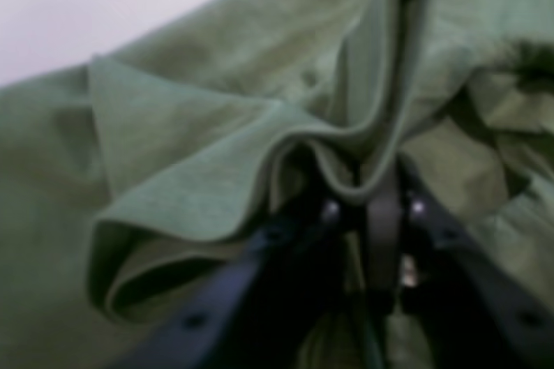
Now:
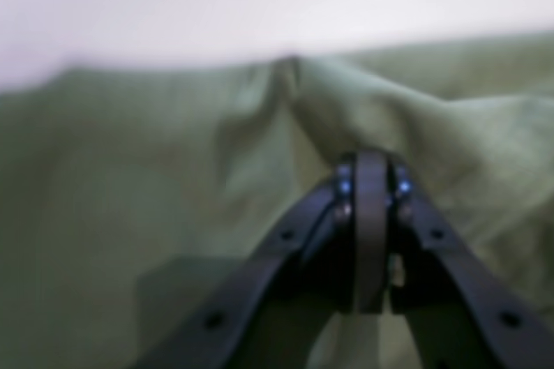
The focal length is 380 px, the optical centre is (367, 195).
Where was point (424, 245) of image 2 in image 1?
on the gripper
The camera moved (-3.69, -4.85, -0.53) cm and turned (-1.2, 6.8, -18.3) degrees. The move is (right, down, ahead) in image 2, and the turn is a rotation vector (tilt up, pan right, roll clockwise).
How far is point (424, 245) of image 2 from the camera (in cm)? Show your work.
In image 1: it moves with the camera, so can't triangulate
Depth by eye ≈ 8.1 cm
